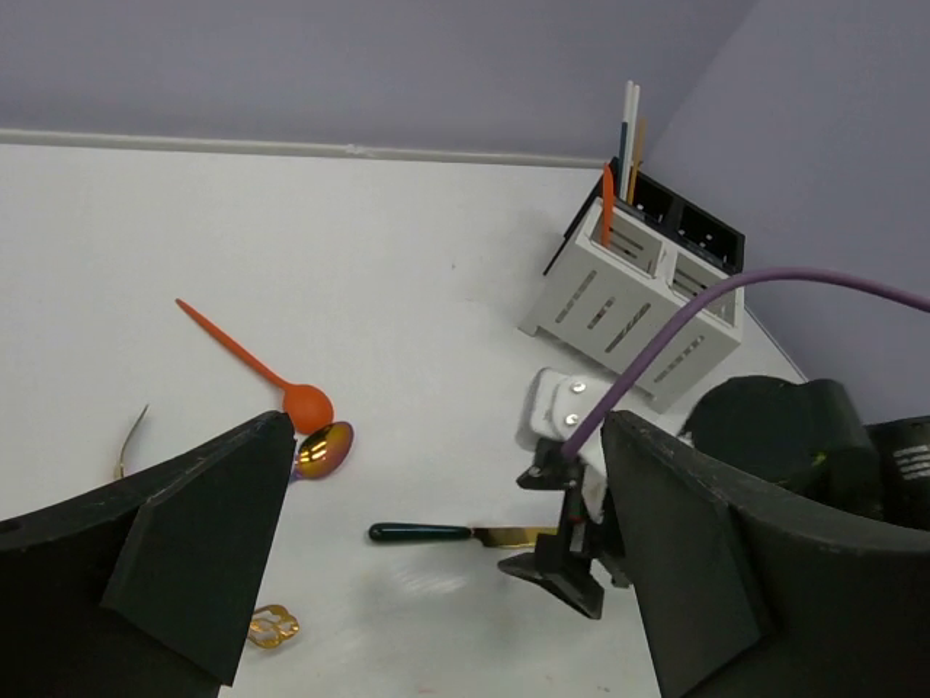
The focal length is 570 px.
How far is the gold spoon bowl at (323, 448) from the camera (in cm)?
42.4
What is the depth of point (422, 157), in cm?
80.3
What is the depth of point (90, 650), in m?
0.071
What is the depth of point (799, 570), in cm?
6.5
